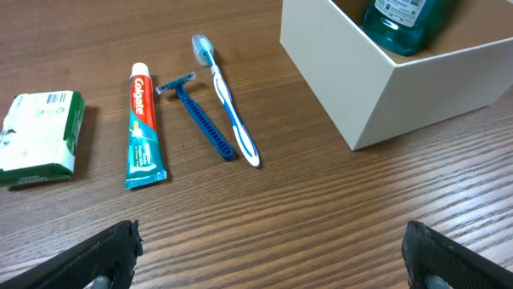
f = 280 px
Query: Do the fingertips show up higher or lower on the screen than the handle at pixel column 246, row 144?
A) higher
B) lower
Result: B
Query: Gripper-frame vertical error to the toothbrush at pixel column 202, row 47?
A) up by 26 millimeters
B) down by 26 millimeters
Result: A
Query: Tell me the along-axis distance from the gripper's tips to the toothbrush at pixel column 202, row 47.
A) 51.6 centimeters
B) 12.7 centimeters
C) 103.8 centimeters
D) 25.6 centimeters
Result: D
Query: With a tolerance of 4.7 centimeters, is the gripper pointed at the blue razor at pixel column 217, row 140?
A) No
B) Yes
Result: A
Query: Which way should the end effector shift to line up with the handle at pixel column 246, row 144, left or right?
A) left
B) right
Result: A
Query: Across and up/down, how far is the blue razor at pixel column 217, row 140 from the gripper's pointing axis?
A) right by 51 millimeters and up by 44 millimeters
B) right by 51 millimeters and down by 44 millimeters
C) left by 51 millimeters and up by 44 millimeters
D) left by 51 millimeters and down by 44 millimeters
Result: D
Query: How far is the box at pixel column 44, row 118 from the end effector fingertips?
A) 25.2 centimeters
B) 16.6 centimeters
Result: A
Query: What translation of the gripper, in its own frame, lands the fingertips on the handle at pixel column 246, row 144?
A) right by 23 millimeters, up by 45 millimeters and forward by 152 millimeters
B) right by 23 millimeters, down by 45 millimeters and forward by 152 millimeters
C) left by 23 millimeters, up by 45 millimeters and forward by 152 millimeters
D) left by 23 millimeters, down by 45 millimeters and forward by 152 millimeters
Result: D
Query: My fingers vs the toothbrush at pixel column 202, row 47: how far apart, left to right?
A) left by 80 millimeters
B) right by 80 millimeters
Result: A
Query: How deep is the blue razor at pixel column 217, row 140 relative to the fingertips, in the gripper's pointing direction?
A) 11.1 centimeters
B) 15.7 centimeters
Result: B
